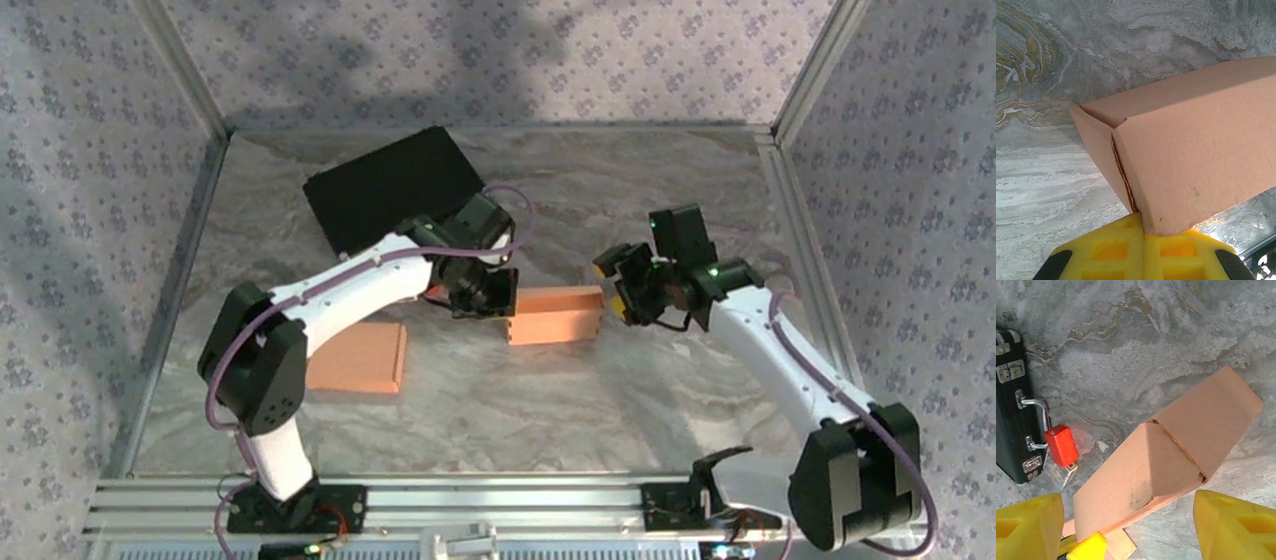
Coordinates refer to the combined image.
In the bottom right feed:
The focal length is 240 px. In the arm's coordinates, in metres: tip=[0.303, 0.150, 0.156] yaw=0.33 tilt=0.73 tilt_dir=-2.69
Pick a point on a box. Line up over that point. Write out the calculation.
Box: at (1186, 443)
Going straight down, the gripper lands at: (1169, 464)
Gap right in the image ≈ 0.000 m
Gap up in the image ≈ 0.003 m
Image right, in the arm's axes = (cos(yaw), sin(yaw)) = (cos(0.33), sin(0.33)) = (0.946, 0.324)
Image up, in the arm's axes = (-sin(yaw), cos(yaw)) = (-0.324, 0.946)
Move = gap right × image right + gap up × image up = 0.000 × (0.946, 0.324) + 0.003 × (-0.324, 0.946) = (-0.001, 0.003) m
Goal = tip + move = (0.303, 0.150) + (-0.001, 0.003) = (0.302, 0.153) m
Distance to move = √((-0.001)² + 0.003²) = 0.003 m
Lined up to begin with (within 0.02 m)? 0.003 < 0.02, so yes
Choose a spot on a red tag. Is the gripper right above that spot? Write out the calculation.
Red tag: at (1060, 444)
Going straight down, the gripper lands at: (1169, 464)
Gap right in the image ≈ -0.233 m
Gap up in the image ≈ -0.150 m, ignoring height (the point only appears above the landing spot because of the viewpoint)
Image right, in the arm's axes = (cos(yaw), sin(yaw)) = (cos(0.33), sin(0.33)) = (0.946, 0.324)
Image up, in the arm's axes = (-sin(yaw), cos(yaw)) = (-0.324, 0.946)
Move = gap right × image right + gap up × image up = -0.233 × (0.946, 0.324) + (-0.150) × (-0.324, 0.946) = (-0.172, -0.217) m
Goal = tip + move = (0.303, 0.150) + (-0.172, -0.217) = (0.131, -0.067) m
Distance to move = √((-0.172)² + (-0.217)²) = 0.277 m
Lined up (within 0.02 m)? 0.277 ≥ 0.02, so no
